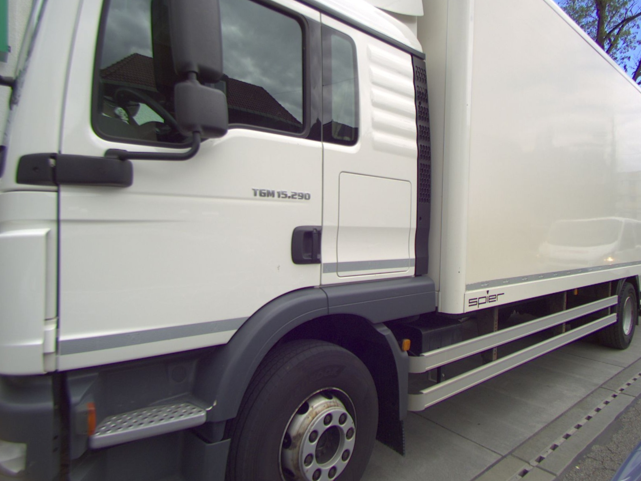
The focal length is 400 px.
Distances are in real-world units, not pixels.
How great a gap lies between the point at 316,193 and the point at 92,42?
102 centimetres

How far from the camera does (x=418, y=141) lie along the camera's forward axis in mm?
2535

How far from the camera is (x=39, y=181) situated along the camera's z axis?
136 centimetres

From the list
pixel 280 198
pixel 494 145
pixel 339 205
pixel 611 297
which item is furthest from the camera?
pixel 611 297

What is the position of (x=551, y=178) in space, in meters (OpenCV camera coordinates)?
(2.02, -0.52, 3.44)

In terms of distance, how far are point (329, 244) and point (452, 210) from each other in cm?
102

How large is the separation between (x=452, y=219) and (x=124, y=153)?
200cm

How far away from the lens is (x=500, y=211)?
115 inches

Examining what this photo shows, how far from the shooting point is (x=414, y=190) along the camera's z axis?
2.55 metres

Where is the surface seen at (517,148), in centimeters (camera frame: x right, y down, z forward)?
(153, -69, 306)

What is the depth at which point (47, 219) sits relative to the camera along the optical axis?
1398mm

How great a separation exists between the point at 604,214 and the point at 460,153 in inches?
112

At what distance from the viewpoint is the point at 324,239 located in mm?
1977

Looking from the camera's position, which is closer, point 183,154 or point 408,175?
point 183,154

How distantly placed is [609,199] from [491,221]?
258 cm

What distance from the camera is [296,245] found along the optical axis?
6.38ft

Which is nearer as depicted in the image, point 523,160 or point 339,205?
point 339,205

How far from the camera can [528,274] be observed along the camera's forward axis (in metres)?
3.12

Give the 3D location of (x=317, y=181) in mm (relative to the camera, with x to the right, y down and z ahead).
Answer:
(-14, -291, 2061)

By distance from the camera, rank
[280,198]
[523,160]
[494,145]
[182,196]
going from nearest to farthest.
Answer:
[182,196] < [280,198] < [494,145] < [523,160]

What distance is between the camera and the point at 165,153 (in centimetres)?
147

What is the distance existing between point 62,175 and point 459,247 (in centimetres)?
223

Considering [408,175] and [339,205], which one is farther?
[408,175]
